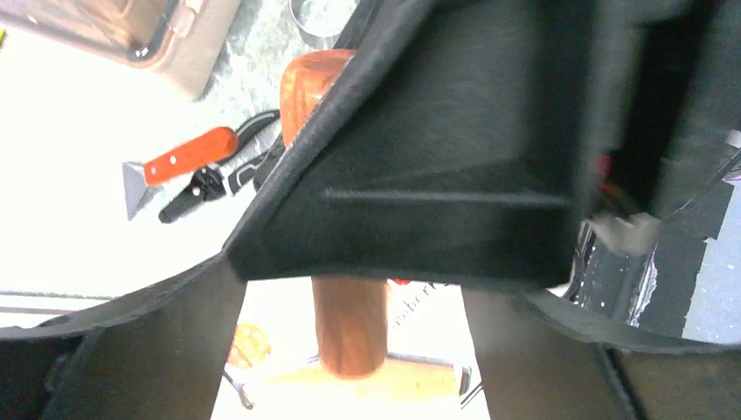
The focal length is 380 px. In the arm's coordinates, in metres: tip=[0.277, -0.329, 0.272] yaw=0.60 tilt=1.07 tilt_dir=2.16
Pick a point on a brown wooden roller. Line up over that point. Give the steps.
Brown wooden roller: at (348, 297)
Going straight down, the gripper lands at: (354, 256)
Gap right in the picture ≈ -0.001 m
Gap up in the picture ≈ -0.014 m
Picture right, in the arm's axes = (cos(yaw), sin(yaw)) = (cos(0.60), sin(0.60)) = (0.825, 0.565)
Picture up, in the arm's axes = (-sin(yaw), cos(yaw)) = (-0.565, 0.825)
Move = gap right · picture right + gap up · picture up = -0.001 · (0.825, 0.565) + (-0.014) · (-0.565, 0.825) = (0.007, -0.012) m
Goal = tip + move = (0.277, -0.329) + (0.007, -0.012) = (0.284, -0.341) m
Distance to move = √(0.007² + (-0.012)²) = 0.014 m
Already lined up (within 0.02 m)? 0.014 < 0.02, so yes
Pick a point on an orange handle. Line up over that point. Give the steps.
Orange handle: at (209, 148)
Going straight down, the gripper lands at: (354, 256)
Gap right in the picture ≈ -0.133 m
Gap up in the picture ≈ 0.103 m
Picture right, in the arm's axes = (cos(yaw), sin(yaw)) = (cos(0.60), sin(0.60)) = (0.825, 0.565)
Picture up, in the arm's axes = (-sin(yaw), cos(yaw)) = (-0.565, 0.825)
Move = gap right · picture right + gap up · picture up = -0.133 · (0.825, 0.565) + 0.103 · (-0.565, 0.825) = (-0.168, 0.010) m
Goal = tip + move = (0.277, -0.329) + (-0.168, 0.010) = (0.109, -0.319) m
Distance to move = √((-0.168)² + 0.010²) = 0.168 m
Already lined up (within 0.02 m)? 0.168 ≥ 0.02, so no
